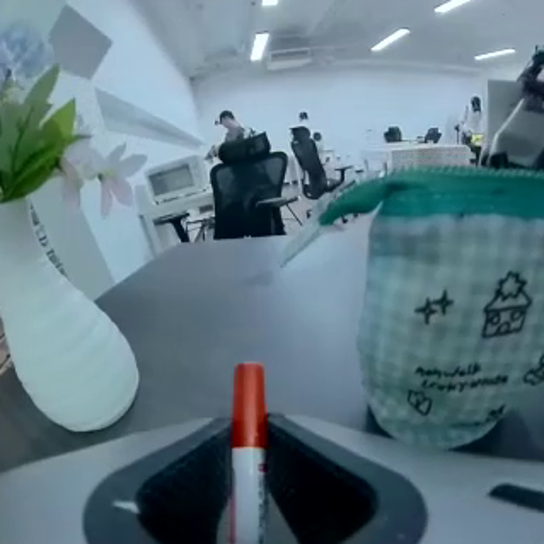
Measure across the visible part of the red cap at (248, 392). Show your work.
True size: about 3.5 cm
Endpoints: (248, 364), (248, 445)
Apparent size = 445 - 364 = 81 px
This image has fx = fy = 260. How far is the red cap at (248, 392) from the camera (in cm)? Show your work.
Distance from the camera = focal length * true size / apparent size = 260 * 3.5 / 81 = 11.2 cm
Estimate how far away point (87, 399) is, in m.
0.184
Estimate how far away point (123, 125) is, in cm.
167.9
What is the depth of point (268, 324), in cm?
30.0
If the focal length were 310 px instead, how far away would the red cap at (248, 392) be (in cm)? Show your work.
Distance from the camera = focal length * true size / apparent size = 310 * 3.5 / 81 = 13.4 cm
